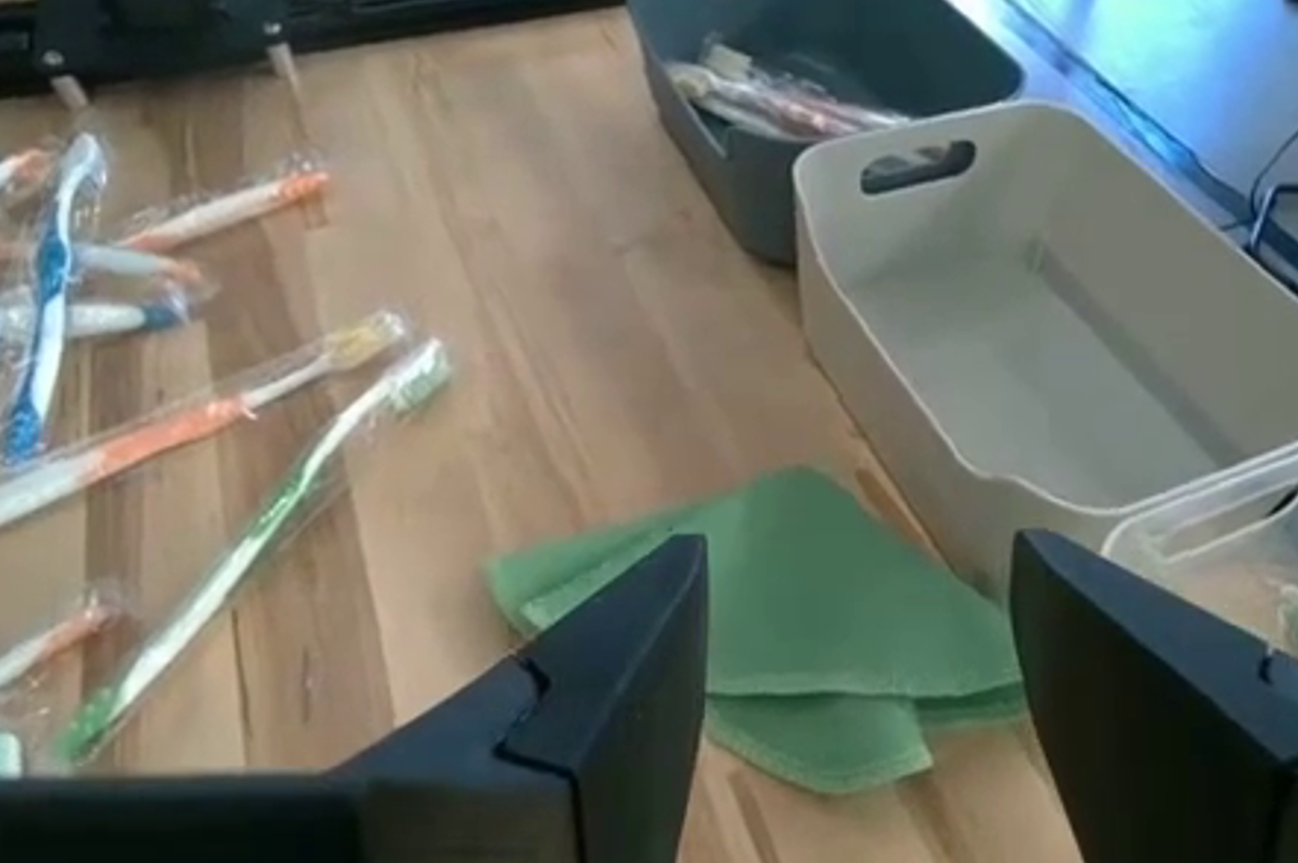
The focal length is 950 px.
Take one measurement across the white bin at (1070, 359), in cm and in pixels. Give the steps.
Real size: about 15.5 cm
Opposite edges: (842, 399), (1209, 226)
Size in pixels = sqrt((1209 - 842)^2 + (399 - 226)^2) = 406 px
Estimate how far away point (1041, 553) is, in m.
0.10
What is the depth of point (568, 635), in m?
0.08
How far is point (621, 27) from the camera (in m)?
0.60
